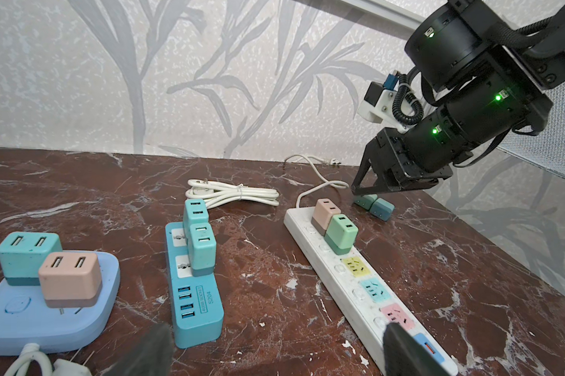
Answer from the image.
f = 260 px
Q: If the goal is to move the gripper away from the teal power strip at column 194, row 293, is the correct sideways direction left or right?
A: right
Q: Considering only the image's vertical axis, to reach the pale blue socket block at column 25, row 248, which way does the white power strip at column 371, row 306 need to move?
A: up
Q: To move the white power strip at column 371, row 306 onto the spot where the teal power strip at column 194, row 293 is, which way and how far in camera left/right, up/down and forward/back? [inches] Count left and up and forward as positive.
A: +8.5, +1.3, -1.8
